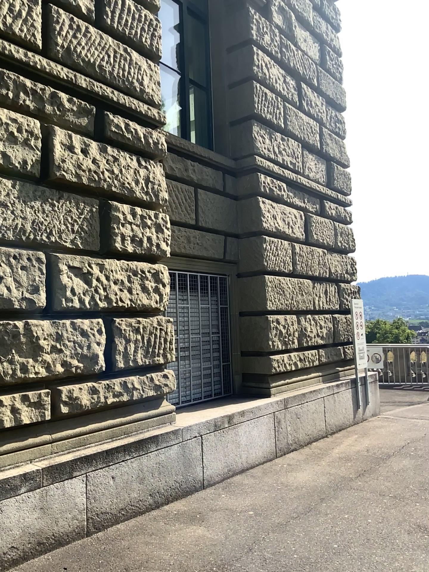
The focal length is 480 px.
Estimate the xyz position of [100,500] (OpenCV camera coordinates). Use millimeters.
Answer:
(-845, 1650, 3557)

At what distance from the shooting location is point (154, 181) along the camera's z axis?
179 inches

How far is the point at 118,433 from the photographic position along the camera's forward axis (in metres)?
3.94

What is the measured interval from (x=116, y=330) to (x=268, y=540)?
197 cm

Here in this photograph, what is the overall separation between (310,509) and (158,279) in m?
2.37

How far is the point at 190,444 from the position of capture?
14.4ft

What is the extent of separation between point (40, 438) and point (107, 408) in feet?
1.99

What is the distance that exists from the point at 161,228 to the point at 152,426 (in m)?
1.83

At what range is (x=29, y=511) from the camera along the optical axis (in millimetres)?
3107

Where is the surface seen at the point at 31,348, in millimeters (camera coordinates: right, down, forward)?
(-1306, 493, 3410)

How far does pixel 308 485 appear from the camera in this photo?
454 centimetres

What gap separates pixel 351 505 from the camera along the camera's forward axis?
4.01 meters

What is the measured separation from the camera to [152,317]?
4.35 m

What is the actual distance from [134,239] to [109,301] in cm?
64

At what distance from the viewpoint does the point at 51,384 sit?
138 inches

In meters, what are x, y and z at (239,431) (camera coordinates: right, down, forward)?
(0.27, 1.58, 4.95)

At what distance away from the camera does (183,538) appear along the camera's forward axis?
3375 mm
